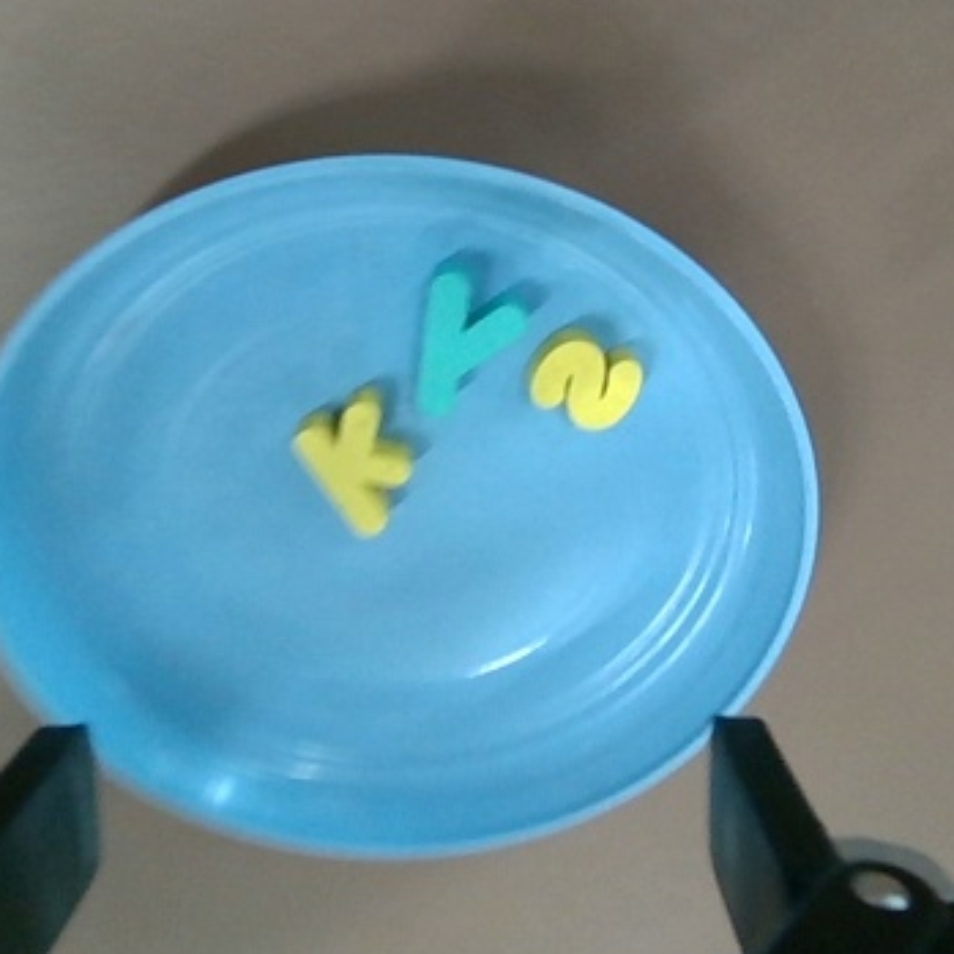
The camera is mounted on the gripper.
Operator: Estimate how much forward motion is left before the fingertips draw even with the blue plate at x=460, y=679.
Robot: Roughly 12 centimetres
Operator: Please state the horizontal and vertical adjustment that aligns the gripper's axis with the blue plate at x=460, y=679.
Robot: Right by 1 centimetre and down by 4 centimetres
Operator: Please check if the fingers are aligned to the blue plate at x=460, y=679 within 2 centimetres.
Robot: No
